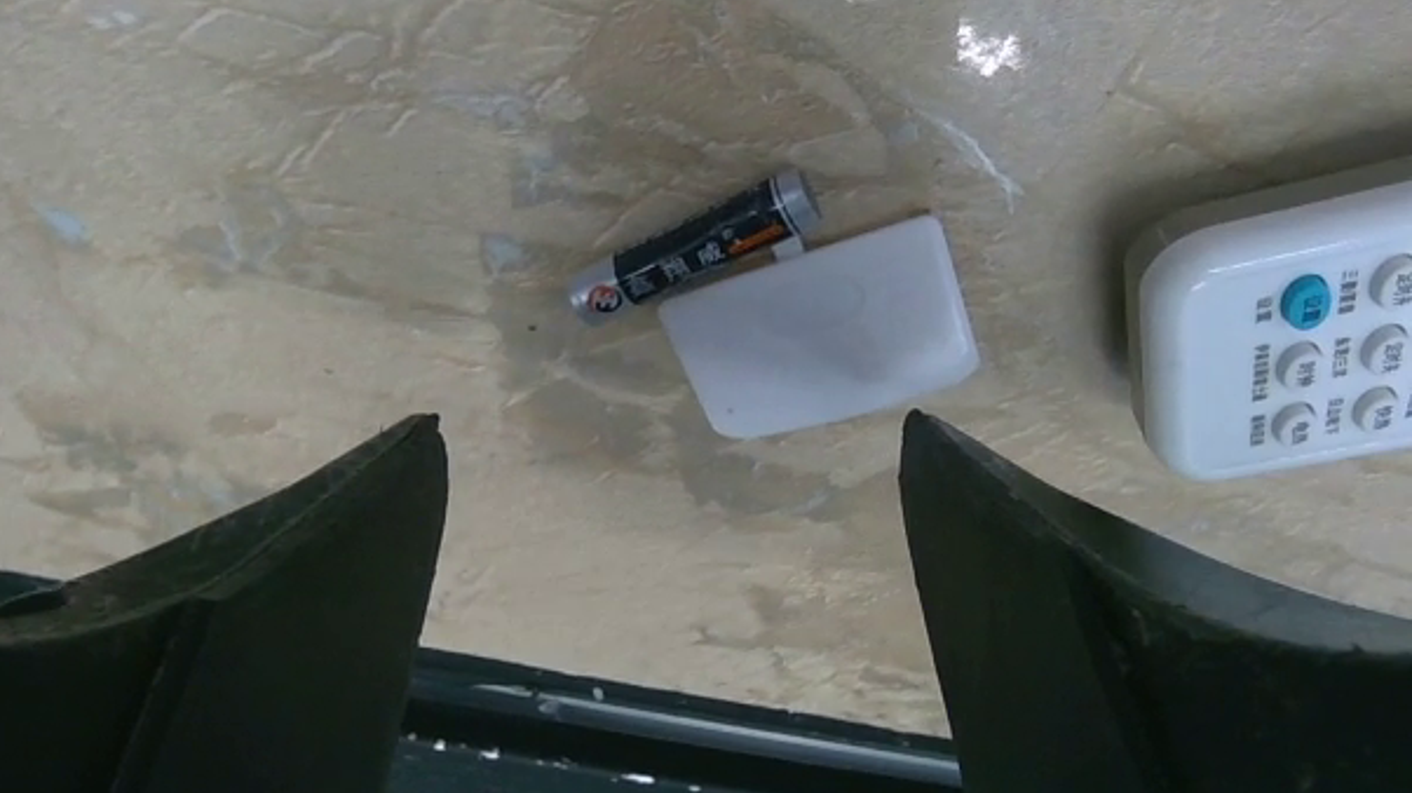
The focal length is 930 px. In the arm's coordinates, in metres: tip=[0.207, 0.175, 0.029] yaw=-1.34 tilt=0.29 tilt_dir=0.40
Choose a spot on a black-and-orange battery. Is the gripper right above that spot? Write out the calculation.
Black-and-orange battery: at (772, 209)
Going straight down, the gripper lands at: (678, 357)
Offset right in the picture ≈ 0.015 m
Offset up in the picture ≈ 0.034 m
Picture right, in the arm's axes = (cos(yaw), sin(yaw)) = (cos(-1.34), sin(-1.34)) = (0.229, -0.973)
Picture up, in the arm's axes = (-sin(yaw), cos(yaw)) = (0.973, 0.229)
Move = offset right · picture right + offset up · picture up = 0.015 · (0.229, -0.973) + 0.034 · (0.973, 0.229) = (0.037, -0.007) m
Goal = tip + move = (0.207, 0.175) + (0.037, -0.007) = (0.244, 0.168) m
Distance to move = √(0.037² + (-0.007)²) = 0.038 m
Lined up (within 0.02 m)? 0.038 ≥ 0.02, so no
